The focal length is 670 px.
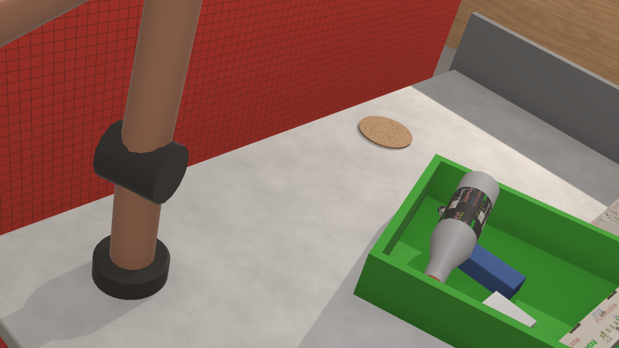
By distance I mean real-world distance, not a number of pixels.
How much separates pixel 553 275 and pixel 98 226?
0.666 m

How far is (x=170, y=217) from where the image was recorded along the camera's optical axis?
92.8cm

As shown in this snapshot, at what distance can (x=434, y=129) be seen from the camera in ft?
4.278

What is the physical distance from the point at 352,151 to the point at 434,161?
0.545ft

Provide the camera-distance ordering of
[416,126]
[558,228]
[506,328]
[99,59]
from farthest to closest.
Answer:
1. [416,126]
2. [558,228]
3. [99,59]
4. [506,328]

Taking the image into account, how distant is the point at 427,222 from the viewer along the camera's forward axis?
105.1 centimetres

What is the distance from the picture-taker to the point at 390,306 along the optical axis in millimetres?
872

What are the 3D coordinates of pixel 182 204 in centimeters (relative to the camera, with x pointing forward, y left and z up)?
(95.7, 18.1, -4.3)

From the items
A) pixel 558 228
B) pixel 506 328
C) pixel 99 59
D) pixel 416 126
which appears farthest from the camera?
pixel 416 126

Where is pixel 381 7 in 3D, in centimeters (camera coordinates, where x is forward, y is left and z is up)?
(128.6, -13.9, 32.0)

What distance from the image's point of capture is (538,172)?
126.2 cm

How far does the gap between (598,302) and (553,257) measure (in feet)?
0.317

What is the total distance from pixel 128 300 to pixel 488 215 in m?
0.512

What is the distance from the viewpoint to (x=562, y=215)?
102.3cm

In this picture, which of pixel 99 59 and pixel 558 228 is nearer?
pixel 99 59

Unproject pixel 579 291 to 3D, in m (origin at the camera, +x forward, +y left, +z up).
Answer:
(1.001, -0.403, -0.175)

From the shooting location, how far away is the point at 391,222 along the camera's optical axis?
35.81 inches

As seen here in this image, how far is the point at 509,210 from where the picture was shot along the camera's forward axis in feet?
3.466

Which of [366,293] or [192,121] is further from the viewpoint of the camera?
[192,121]

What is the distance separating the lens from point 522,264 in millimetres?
1020

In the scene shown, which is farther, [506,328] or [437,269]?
[437,269]

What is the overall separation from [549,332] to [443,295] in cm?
19.6

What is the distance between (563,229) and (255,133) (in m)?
0.544
